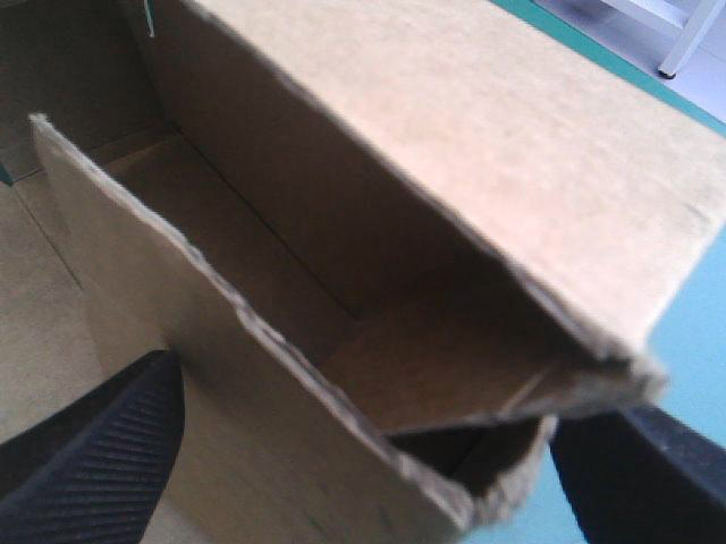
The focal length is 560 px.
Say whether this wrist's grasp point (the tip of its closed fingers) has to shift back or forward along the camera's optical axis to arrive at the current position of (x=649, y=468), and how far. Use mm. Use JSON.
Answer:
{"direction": "back", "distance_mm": 38}

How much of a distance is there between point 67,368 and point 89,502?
201mm

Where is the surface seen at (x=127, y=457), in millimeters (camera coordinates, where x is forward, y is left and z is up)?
(96, 40, -36)

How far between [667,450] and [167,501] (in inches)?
8.29

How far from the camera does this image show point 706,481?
7.4 cm

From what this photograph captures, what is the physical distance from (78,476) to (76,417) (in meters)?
0.011

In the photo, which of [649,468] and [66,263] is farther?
[66,263]

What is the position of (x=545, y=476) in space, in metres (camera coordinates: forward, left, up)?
(0.258, -0.084, -0.106)

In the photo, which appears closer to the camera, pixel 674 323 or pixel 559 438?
pixel 559 438

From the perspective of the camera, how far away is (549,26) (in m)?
0.484

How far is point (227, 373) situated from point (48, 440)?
3.5cm

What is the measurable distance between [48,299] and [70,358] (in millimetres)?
36

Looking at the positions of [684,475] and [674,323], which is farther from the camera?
[674,323]

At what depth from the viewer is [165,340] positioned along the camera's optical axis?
0.423ft

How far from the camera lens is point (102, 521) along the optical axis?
89 mm

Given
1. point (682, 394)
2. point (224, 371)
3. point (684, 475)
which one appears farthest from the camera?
point (682, 394)

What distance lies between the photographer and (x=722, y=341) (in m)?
0.309

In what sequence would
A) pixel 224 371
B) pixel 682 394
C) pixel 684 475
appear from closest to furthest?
pixel 684 475, pixel 224 371, pixel 682 394

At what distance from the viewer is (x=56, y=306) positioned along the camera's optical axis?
10.87 inches

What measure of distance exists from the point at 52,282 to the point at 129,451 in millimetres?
219

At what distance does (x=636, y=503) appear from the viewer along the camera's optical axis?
0.290 feet

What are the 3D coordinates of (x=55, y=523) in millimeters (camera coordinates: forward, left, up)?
(74, 40, -37)

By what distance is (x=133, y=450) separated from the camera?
0.098 m

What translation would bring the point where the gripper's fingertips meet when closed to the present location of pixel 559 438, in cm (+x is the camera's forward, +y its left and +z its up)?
(-0.6, -3.9, -0.7)

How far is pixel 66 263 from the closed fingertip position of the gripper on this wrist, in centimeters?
22.7

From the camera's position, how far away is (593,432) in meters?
0.102

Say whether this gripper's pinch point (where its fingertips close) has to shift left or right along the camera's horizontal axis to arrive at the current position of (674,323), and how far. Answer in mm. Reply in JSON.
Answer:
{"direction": "right", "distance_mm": 171}
